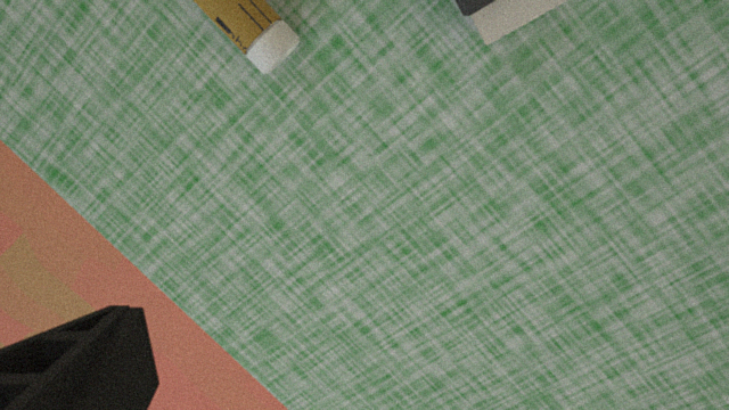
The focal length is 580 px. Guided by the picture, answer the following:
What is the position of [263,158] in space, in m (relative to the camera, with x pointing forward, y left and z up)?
(0.207, 0.036, 0.016)

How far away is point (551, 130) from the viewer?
0.592 feet

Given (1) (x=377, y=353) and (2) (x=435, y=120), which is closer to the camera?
(2) (x=435, y=120)

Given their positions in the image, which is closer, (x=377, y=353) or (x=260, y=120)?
(x=260, y=120)

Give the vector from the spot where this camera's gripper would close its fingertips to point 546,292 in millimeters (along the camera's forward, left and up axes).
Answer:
(117, -48, -9)

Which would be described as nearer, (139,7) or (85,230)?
(139,7)

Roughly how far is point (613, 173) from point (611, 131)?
0.046 ft

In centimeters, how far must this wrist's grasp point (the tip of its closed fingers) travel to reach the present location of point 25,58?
19.8

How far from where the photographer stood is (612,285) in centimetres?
19.9

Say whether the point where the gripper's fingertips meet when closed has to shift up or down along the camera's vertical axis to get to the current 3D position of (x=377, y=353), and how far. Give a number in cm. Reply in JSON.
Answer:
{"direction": "down", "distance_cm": 3.8}

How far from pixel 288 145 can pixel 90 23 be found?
7.9 centimetres

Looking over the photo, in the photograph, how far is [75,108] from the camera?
214 millimetres

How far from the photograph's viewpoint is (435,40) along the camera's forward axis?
17.6 centimetres

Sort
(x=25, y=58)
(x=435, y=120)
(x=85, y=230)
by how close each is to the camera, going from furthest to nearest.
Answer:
1. (x=85, y=230)
2. (x=25, y=58)
3. (x=435, y=120)

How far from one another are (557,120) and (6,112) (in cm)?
20.0

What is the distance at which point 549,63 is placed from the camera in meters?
0.17

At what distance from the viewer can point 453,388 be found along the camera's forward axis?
0.765 ft

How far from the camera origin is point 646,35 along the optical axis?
164 mm

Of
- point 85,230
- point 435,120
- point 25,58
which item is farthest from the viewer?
point 85,230

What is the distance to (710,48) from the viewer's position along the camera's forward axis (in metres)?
0.16

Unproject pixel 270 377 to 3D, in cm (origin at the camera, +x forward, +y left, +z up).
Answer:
(25.2, 4.1, -7.5)

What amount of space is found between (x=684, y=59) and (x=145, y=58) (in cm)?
16.9

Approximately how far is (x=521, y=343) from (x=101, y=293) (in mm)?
176

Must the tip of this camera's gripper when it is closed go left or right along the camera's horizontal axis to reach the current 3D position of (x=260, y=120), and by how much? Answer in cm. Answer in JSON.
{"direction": "left", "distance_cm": 5.2}

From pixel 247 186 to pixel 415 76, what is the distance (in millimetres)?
74

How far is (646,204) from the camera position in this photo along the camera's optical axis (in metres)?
0.18

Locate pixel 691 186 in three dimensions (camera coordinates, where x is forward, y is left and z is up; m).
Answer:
(0.179, -0.100, 0.006)
